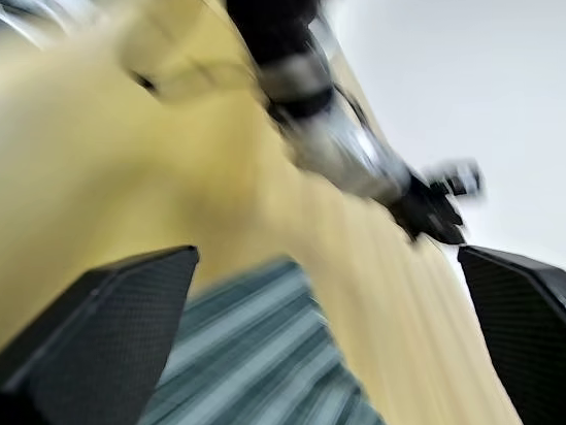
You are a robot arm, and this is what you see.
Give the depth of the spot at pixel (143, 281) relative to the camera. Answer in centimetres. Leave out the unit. 7.2
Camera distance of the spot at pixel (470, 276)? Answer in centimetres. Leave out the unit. 8.7
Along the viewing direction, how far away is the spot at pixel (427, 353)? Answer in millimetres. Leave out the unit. 457
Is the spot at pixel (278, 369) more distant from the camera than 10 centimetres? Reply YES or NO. YES
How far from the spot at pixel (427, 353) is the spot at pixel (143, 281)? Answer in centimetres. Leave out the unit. 50.0
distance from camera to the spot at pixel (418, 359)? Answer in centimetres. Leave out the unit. 43.3
